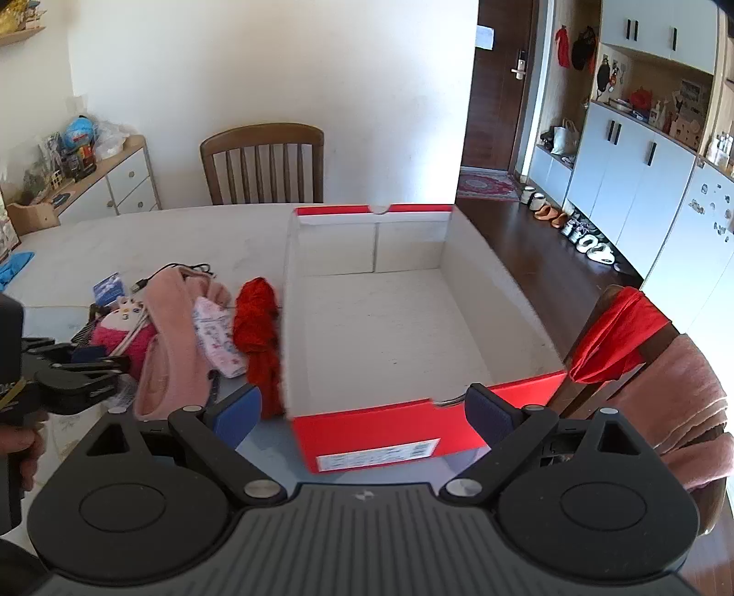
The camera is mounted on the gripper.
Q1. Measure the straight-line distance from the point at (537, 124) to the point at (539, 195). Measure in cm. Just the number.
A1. 70.4

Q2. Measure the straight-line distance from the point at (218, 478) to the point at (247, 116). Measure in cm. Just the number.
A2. 132.5

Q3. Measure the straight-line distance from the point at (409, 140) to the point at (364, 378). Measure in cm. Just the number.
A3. 110.9

